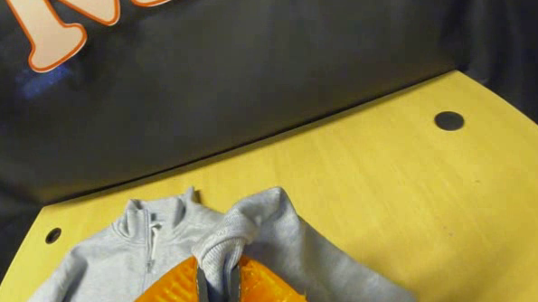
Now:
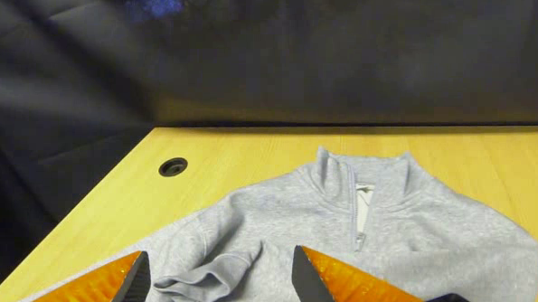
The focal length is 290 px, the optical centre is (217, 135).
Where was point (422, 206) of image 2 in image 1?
[188, 233]
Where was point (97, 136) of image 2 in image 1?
[4, 224]
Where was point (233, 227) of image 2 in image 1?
[81, 269]
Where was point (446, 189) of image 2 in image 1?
[206, 214]
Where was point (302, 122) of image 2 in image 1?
[121, 180]
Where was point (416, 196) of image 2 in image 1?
[181, 226]
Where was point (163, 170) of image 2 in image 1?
[48, 239]
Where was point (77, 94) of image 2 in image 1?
out of view
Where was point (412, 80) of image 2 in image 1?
[178, 128]
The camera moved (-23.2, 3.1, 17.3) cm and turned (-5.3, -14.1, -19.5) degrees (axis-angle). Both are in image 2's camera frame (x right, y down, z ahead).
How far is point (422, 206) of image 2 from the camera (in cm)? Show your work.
Same point in image 1: (188, 233)
Lens distortion: too large to triangulate
Estimated depth ≈ 27.5 cm
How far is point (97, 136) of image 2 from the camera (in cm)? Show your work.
Same point in image 1: (4, 224)
Lens distortion: too large to triangulate
Estimated depth ≈ 67.7 cm
